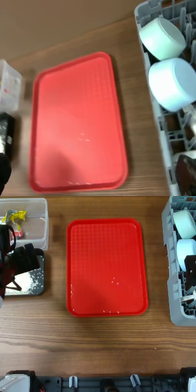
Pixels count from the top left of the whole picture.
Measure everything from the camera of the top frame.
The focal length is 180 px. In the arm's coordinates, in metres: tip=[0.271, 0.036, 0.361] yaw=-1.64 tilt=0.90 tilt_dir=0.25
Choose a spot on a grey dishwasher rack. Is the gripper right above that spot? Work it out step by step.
Grey dishwasher rack: at (158, 125)
Where the gripper would land: (150, 171)
Offset right in the image ≈ 0.032 m
Offset up in the image ≈ 0.085 m
Image right, in the arm's axes = (cos(yaw), sin(yaw)) = (cos(-1.64), sin(-1.64)) = (-0.069, -0.998)
Image up, in the arm's axes = (-sin(yaw), cos(yaw)) = (0.998, -0.069)
Move = offset right × image right + offset up × image up = 0.032 × (-0.069, -0.998) + 0.085 × (0.998, -0.069) = (0.083, -0.038) m
Goal = tip + move = (0.271, 0.036) + (0.083, -0.038) = (0.354, -0.002) m
Length of the move = √(0.083² + (-0.038)²) = 0.091 m
Lined up (within 0.02 m)? 0.091 ≥ 0.02, so no
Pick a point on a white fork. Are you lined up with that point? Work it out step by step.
White fork: at (195, 122)
Where the gripper would land: (150, 171)
Offset right in the image ≈ 0.108 m
Offset up in the image ≈ 0.094 m
Image right, in the arm's axes = (cos(yaw), sin(yaw)) = (cos(-1.64), sin(-1.64)) = (-0.069, -0.998)
Image up, in the arm's axes = (-sin(yaw), cos(yaw)) = (0.998, -0.069)
Move = offset right × image right + offset up × image up = 0.108 × (-0.069, -0.998) + 0.094 × (0.998, -0.069) = (0.086, -0.114) m
Goal = tip + move = (0.271, 0.036) + (0.086, -0.114) = (0.357, -0.078) m
Length of the move = √(0.086² + (-0.114)²) = 0.143 m
Lined up (within 0.02 m)? 0.143 ≥ 0.02, so no
